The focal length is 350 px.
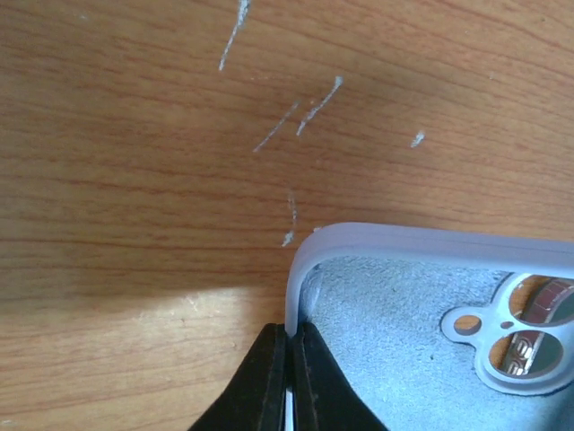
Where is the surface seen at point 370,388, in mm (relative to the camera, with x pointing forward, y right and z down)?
(130, 32, 64)

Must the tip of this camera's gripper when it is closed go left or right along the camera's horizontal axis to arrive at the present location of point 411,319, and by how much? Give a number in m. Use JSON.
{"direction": "right", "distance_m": 0.041}

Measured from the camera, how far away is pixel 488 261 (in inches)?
3.29

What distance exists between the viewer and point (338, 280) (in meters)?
0.107

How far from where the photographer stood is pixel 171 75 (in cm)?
8.5

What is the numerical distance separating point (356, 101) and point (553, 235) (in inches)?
4.82

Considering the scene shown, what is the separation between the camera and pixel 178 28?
82mm

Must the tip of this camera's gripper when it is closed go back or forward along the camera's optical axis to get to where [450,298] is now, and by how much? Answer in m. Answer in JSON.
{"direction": "forward", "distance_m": 0.019}

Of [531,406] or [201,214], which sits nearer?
[201,214]

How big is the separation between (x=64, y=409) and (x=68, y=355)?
19 millimetres

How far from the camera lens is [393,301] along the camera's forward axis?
11.2 centimetres

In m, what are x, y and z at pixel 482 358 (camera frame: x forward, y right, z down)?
(0.134, 0.076, 0.055)

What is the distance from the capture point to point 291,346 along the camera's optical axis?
3.47 inches

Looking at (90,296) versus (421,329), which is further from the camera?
(421,329)

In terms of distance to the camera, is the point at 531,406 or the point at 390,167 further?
the point at 531,406

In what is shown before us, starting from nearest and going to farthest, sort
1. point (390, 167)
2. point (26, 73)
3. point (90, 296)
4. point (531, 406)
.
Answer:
1. point (26, 73)
2. point (90, 296)
3. point (390, 167)
4. point (531, 406)

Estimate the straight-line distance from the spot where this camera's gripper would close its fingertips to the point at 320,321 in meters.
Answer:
0.021

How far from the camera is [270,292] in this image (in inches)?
4.52

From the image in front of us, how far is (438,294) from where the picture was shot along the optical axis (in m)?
0.113

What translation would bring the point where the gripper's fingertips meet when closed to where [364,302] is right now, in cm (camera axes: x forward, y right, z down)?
(1.6, 2.4, -0.8)

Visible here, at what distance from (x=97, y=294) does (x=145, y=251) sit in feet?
0.058

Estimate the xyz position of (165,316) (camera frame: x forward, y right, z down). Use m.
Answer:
(0.105, -0.036, 0.030)

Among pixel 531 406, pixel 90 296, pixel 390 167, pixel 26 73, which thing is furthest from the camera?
pixel 531 406

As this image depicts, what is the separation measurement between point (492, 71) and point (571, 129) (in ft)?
0.173

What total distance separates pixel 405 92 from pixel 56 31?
93mm

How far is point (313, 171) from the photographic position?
0.106 metres

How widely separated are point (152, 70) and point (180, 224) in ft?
0.131
